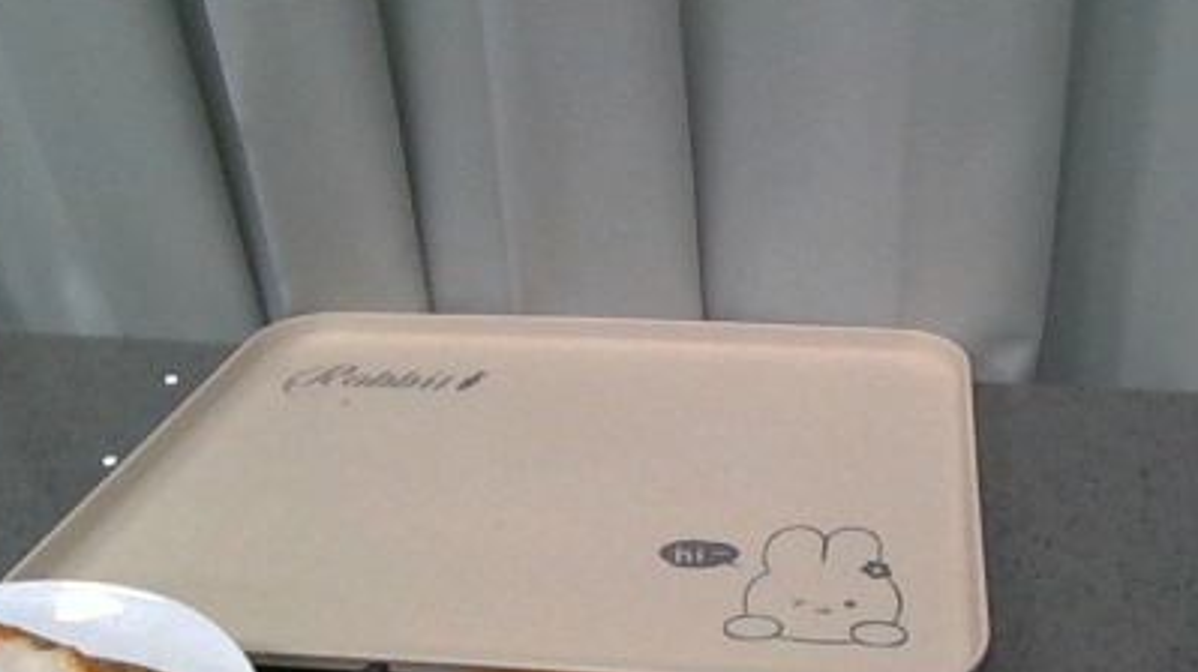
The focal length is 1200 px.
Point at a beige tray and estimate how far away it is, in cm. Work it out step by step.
Location: (421, 493)
Endpoints: (110, 477), (977, 514)
Size in the image = √((977 − 110)² + (514 − 477)²) = 868 px
Actual size ≈ 38.3 cm
Distance from the camera = focal length × actual size / size in the image = 1200 × 38.3 / 868 = 52.9 cm
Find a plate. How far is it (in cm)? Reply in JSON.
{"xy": [121, 622], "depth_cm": 41.3}
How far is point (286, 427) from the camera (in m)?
0.583
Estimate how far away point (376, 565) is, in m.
0.492
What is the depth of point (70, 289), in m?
0.658
